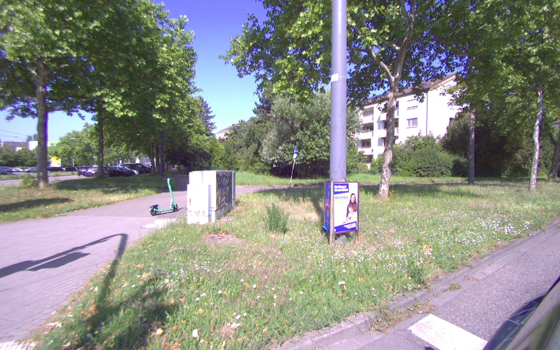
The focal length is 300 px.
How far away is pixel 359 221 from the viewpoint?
316 inches

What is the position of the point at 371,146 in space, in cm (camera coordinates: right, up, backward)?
(1604, 481, -5294)

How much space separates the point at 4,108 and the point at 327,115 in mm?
25175

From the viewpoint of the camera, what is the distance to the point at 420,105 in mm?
44821

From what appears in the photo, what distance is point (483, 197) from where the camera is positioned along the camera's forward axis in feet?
43.2

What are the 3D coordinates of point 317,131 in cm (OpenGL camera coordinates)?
(371, 411, -2958)

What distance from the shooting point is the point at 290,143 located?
98.5 ft

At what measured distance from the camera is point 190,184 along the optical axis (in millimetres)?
8212

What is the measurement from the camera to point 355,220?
26.5 feet

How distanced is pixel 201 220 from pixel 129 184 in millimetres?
16106

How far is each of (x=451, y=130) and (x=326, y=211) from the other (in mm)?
42020

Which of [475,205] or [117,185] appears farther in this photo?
[117,185]

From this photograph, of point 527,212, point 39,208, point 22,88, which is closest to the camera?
point 527,212

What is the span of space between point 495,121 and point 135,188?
126 feet

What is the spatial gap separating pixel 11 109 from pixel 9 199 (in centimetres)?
1217

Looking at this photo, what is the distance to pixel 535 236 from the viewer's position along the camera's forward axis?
22.2ft

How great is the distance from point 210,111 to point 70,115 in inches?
2026

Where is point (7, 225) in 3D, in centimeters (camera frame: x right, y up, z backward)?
(-785, -139, -851)

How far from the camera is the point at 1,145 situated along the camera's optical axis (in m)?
69.3

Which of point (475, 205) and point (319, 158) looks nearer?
point (475, 205)

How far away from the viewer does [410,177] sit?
1319 inches

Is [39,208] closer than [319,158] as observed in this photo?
Yes

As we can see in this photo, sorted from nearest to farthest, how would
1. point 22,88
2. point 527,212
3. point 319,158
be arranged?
point 527,212 < point 22,88 < point 319,158
